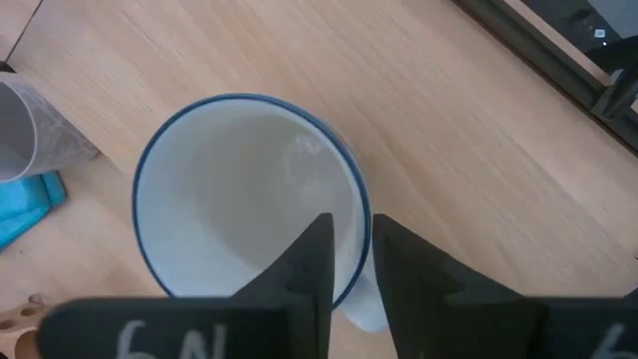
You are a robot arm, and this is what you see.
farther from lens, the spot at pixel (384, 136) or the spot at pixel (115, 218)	the spot at pixel (115, 218)
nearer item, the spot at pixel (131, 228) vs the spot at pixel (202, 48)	the spot at pixel (202, 48)
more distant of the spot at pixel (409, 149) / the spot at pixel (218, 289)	the spot at pixel (409, 149)
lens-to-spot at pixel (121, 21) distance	21.1 cm
